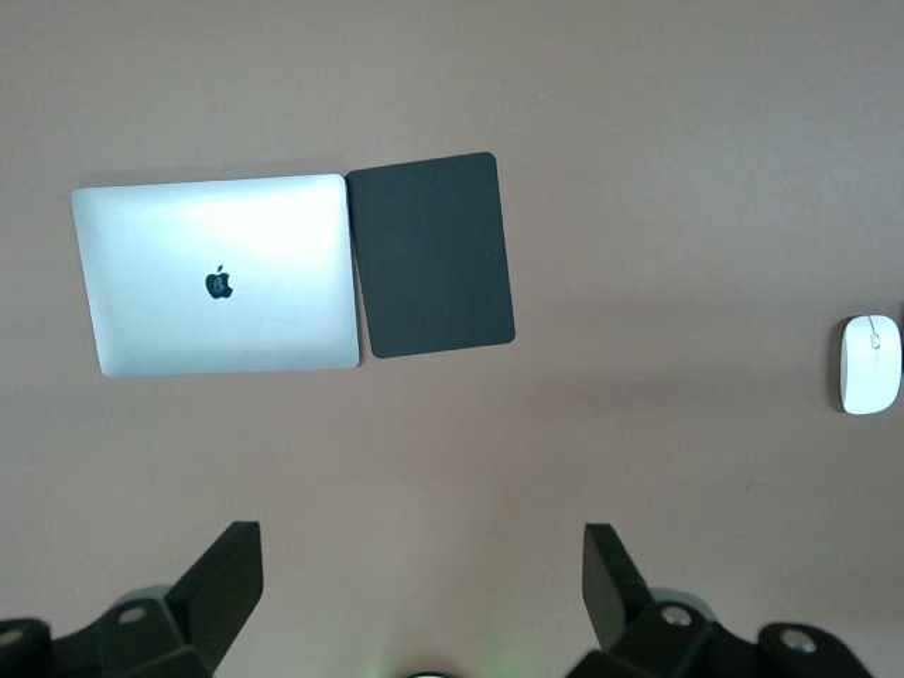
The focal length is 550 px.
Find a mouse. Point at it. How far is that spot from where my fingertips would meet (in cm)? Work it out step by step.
Where the fingertips would meet: pixel (422, 552), depth ≈ 16.4 cm
Mouse: pixel (872, 365), depth ≈ 59.1 cm
Forward = object depth - fingertip depth = 59.1 - 16.4 = 42.7 cm
Right of the fingertips ≈ 46.3 cm
Down from the fingertips ≈ -4.0 cm
Distance = √(forward² + right² + down²) = √(42.7² + 46.3² + (-4.0)²) = 63.1 cm
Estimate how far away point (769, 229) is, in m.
0.590
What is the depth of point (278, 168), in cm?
58.9
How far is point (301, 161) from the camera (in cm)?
58.7
